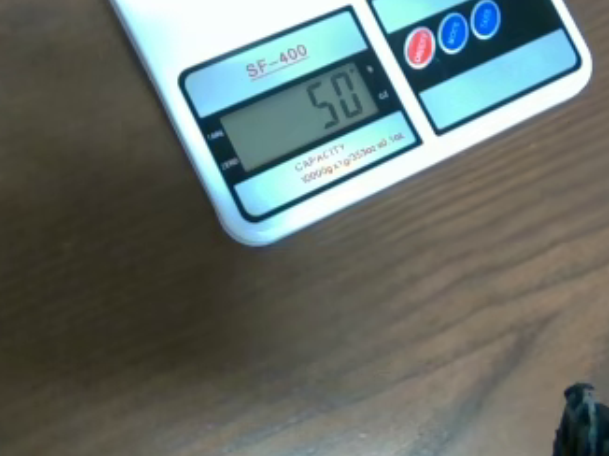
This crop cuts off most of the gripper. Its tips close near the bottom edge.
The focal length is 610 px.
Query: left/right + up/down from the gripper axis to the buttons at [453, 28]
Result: right: 2.5in, up: 1.5in
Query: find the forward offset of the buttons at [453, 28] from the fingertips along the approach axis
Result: 6.1in
